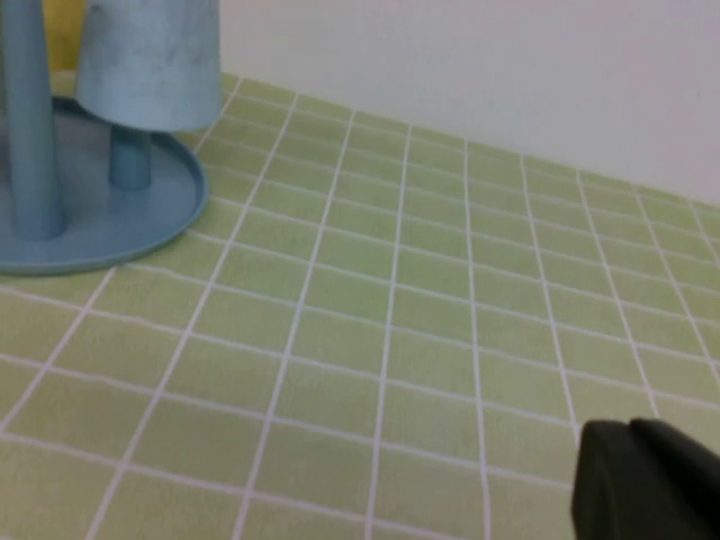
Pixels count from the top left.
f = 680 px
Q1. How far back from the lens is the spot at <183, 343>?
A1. 0.331 m.

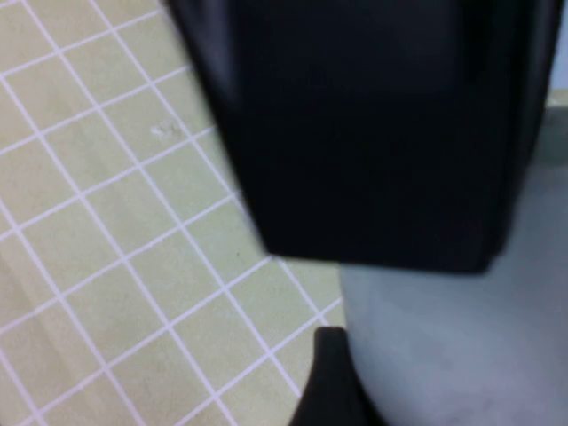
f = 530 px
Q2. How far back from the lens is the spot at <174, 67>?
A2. 0.390 m.

